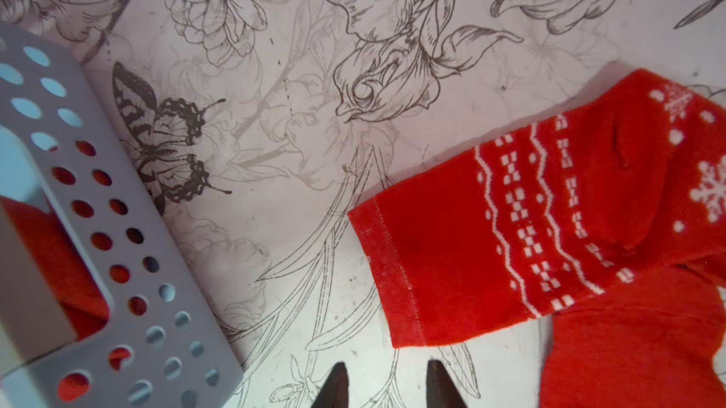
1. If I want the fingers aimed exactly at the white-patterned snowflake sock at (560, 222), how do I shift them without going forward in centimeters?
8.1 cm to the right / 2.5 cm up
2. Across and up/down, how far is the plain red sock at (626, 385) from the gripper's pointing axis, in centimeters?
11.7 cm to the right / 4.4 cm down
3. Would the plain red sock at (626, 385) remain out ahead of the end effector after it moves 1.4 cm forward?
yes
